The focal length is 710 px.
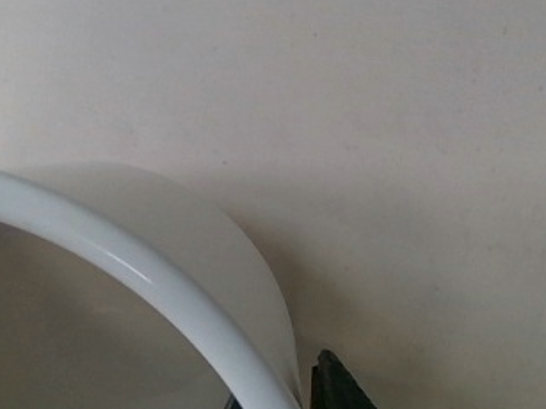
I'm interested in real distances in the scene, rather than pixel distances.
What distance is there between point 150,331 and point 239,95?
5.6 centimetres

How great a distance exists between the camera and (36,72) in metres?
0.156

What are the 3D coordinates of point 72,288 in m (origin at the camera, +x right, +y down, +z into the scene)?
(-0.045, 0.019, 0.156)

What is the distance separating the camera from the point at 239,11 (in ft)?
0.514

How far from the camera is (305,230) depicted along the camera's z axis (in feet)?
0.518

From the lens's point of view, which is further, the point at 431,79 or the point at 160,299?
the point at 431,79

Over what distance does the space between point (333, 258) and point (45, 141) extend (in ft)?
0.227

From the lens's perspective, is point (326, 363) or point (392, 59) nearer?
point (326, 363)

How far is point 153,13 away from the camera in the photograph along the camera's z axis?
0.156 metres

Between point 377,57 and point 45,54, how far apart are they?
74 mm

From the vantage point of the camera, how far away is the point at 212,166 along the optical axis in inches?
6.19

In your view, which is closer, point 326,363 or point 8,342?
point 326,363

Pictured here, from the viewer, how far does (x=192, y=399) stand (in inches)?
6.17

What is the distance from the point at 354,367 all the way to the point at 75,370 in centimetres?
6.2

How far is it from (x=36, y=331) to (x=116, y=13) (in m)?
0.073

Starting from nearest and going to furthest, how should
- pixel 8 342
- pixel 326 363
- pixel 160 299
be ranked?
pixel 160 299 → pixel 326 363 → pixel 8 342

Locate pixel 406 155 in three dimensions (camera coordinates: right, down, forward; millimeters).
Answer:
(29, -11, 158)

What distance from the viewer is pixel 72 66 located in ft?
0.512

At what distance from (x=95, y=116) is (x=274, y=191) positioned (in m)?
0.043

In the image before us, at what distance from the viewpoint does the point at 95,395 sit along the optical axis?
155 mm

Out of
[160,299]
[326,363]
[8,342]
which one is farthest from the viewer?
[8,342]

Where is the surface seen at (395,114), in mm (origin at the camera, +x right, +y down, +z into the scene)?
(27, -20, 158)

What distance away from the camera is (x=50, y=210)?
0.065 m
